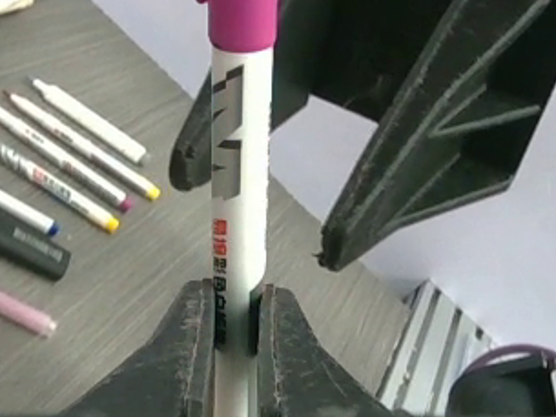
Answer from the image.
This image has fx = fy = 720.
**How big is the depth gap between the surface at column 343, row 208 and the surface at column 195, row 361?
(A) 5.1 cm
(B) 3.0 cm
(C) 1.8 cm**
(A)

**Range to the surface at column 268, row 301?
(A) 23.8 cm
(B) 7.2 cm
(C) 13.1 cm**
(C)

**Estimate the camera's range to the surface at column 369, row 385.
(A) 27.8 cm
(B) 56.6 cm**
(B)

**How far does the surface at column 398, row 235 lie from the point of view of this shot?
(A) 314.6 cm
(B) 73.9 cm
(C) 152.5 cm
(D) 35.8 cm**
(B)

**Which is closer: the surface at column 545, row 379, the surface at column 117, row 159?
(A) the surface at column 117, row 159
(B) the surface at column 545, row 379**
(B)

